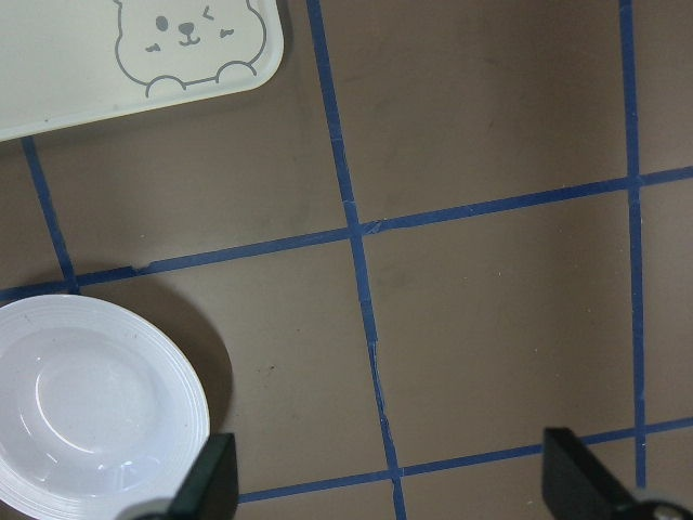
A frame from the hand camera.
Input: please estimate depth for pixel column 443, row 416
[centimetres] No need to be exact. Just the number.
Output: 47
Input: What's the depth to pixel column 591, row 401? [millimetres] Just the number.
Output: 468
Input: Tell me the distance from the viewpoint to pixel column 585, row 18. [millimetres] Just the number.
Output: 386
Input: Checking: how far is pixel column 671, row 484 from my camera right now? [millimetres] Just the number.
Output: 494
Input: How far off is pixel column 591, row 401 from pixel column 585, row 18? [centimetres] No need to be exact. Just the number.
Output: 33
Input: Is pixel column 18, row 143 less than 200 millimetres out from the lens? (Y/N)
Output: N.
